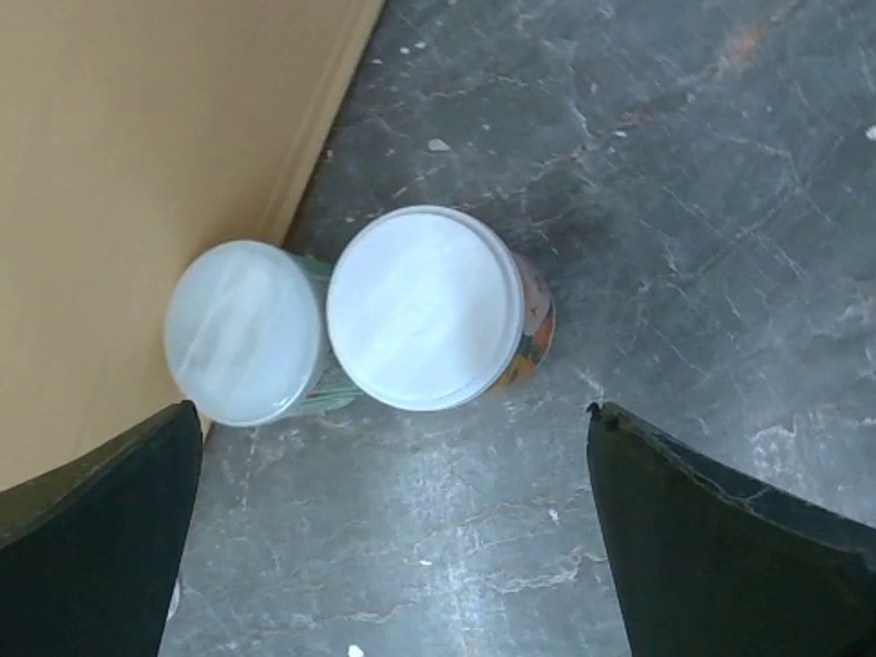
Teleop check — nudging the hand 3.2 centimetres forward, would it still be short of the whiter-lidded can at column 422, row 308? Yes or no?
Yes.
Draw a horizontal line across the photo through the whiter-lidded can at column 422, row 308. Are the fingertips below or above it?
Below.
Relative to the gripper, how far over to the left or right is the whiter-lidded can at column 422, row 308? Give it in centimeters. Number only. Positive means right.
0.9
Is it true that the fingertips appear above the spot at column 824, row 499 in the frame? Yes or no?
Yes.
